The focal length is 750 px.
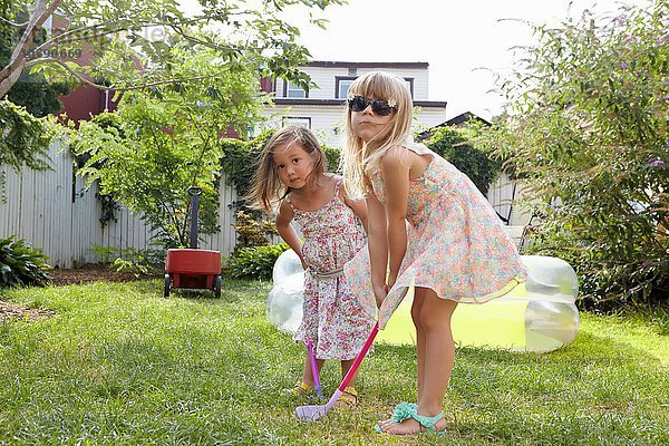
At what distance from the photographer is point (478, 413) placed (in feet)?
8.88

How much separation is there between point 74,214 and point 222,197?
6.98ft

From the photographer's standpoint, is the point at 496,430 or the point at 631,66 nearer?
the point at 496,430

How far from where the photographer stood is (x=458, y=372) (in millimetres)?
3488

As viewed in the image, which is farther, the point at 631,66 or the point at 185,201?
the point at 185,201

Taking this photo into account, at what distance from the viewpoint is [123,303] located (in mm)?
5789

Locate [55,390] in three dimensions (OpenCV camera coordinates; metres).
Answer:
(-1.01, 0.61, 2.71)

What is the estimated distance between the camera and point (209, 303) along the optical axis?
6289 millimetres

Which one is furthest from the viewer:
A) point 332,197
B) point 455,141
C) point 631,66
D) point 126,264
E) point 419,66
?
point 419,66

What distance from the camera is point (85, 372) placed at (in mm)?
3045

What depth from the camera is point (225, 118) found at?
28.4ft

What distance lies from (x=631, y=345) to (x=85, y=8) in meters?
4.25

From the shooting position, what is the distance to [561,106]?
622cm

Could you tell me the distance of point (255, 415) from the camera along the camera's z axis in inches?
99.7

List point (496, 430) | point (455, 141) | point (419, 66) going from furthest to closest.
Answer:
point (419, 66), point (455, 141), point (496, 430)

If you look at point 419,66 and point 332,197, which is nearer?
point 332,197

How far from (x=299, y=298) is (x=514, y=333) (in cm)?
133

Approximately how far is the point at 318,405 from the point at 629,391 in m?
1.33

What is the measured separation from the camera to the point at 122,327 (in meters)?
4.49

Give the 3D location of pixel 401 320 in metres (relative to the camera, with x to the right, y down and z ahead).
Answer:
(0.41, 0.60, 4.59)

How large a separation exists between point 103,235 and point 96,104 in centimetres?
855

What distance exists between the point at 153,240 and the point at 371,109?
8.27m

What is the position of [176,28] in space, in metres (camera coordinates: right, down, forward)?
(-1.07, -1.32, 5.09)
